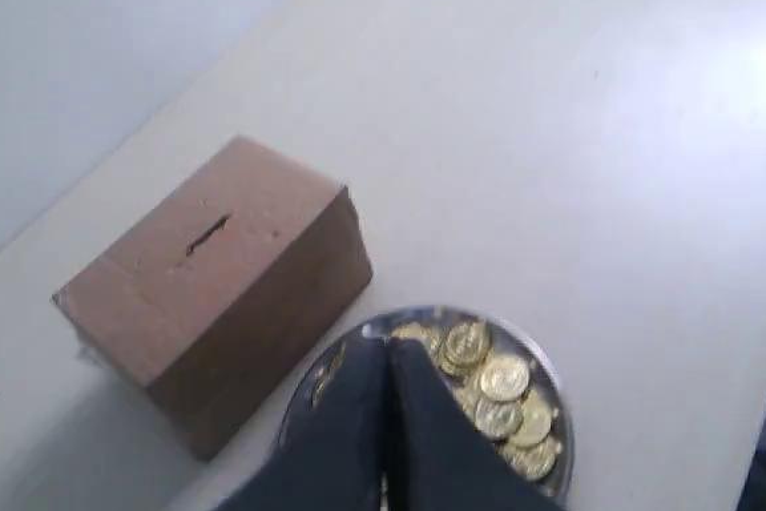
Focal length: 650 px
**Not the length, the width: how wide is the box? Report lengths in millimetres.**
192 millimetres

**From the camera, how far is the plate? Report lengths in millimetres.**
435 millimetres

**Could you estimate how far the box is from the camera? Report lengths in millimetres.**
442 millimetres

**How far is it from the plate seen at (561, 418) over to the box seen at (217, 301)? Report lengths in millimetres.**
242 millimetres

